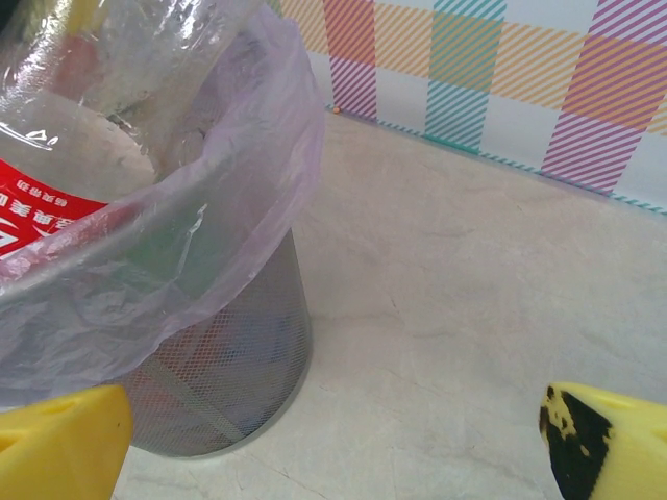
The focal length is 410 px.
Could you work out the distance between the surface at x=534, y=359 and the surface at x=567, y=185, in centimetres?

Approximately 26.2 centimetres.

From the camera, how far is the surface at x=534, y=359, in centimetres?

Approximately 37.8 centimetres.

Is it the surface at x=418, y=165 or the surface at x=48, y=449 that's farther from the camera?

The surface at x=418, y=165.

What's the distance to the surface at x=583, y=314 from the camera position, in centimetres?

Approximately 40.0 centimetres.

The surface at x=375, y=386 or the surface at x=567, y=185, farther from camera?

The surface at x=567, y=185.

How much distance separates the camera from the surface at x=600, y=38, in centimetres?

Approximately 41.0 centimetres.

